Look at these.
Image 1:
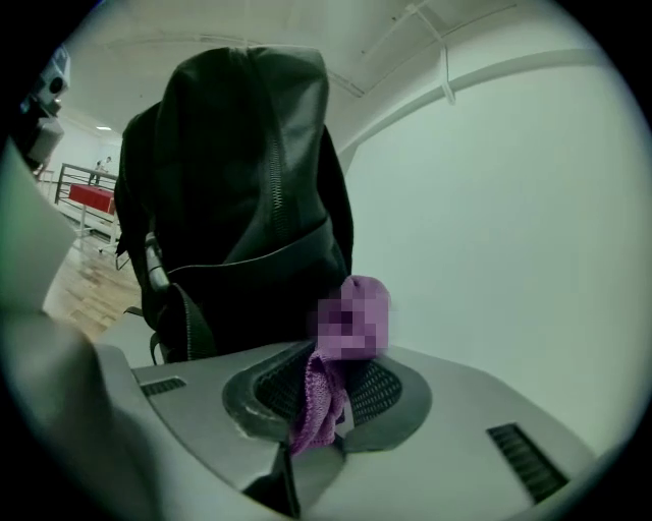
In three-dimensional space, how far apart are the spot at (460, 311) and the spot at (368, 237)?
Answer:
57.8 centimetres
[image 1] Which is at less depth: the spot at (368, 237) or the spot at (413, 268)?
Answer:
the spot at (413, 268)
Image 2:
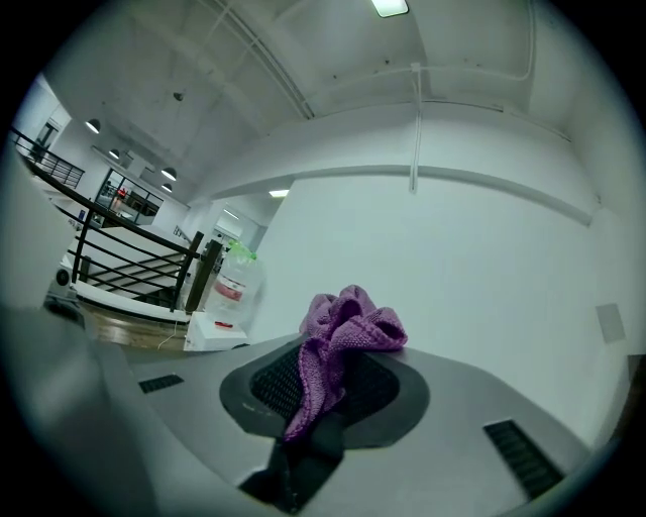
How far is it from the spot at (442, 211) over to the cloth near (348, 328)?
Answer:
83.9 centimetres
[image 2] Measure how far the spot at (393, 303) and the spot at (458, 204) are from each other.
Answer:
60.8 centimetres
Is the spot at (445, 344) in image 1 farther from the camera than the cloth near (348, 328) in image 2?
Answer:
yep
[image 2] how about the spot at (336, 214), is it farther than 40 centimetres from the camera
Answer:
yep
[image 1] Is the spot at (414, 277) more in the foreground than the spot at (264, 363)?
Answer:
nope
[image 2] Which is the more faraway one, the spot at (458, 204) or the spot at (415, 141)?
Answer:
the spot at (415, 141)
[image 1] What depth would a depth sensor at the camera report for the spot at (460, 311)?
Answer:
33.6 centimetres
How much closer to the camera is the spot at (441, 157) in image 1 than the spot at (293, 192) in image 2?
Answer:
76.8 centimetres
